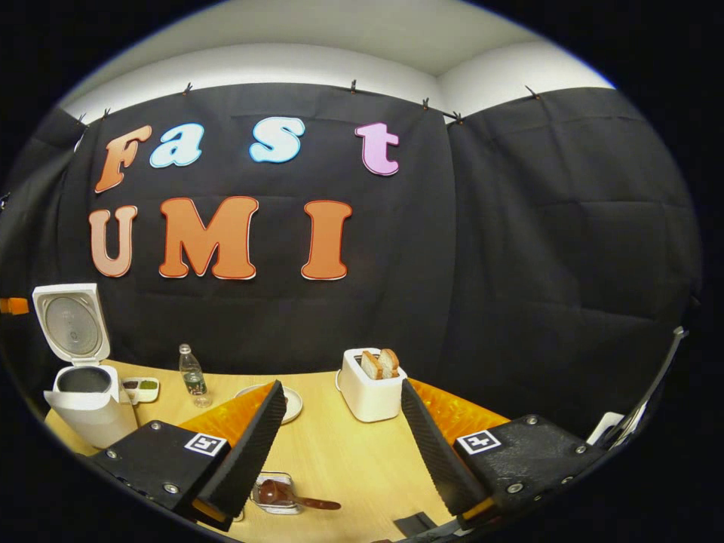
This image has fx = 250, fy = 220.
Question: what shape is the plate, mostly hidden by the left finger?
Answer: It looks round.

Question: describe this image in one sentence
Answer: A fisheye view from a gripper with two black and orange fingers, over a light wooden table with kitchen items, facing a black curtain with colourful letters on it.

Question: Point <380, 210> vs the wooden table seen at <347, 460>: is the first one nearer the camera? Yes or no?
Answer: No

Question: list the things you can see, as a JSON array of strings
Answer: ["gripper fingers", "black curtain", "letters on curtain", "table", "toaster", "bread slices", "bottle", "white appliance with open lid", "plate", "brown ladle or spoon"]

